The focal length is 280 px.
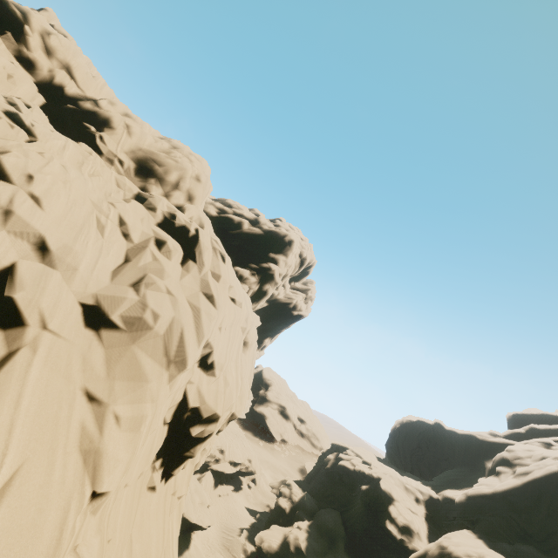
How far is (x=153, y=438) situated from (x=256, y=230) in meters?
29.4

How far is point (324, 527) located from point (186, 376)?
144 feet

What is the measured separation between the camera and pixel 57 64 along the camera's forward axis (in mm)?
22641

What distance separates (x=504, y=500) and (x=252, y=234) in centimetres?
4905

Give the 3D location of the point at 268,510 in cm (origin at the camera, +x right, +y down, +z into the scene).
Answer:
(-224, 4760, 5738)

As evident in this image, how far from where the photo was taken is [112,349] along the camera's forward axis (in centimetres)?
1091

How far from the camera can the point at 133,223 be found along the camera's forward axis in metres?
15.4

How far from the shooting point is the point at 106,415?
9297 mm

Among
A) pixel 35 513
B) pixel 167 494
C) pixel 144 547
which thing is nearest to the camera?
pixel 35 513

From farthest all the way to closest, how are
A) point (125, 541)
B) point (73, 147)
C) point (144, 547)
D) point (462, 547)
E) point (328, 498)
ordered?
1. point (328, 498)
2. point (462, 547)
3. point (73, 147)
4. point (144, 547)
5. point (125, 541)

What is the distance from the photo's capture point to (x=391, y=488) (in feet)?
129

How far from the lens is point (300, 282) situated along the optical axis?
54656 mm

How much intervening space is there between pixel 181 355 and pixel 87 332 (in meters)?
3.70

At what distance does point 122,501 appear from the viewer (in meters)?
10.4

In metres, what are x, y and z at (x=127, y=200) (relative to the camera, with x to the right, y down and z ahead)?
(-9.48, -4.94, 17.48)

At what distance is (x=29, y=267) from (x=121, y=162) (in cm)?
1326

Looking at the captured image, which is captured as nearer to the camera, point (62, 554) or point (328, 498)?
point (62, 554)

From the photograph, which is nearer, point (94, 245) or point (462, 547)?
point (94, 245)

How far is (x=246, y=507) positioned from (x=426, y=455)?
1499 inches

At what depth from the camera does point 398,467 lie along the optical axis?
2515 inches

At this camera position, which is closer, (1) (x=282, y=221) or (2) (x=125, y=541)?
(2) (x=125, y=541)

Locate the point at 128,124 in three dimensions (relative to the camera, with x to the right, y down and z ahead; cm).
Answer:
(-1245, -1281, 2309)

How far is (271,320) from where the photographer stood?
47250mm
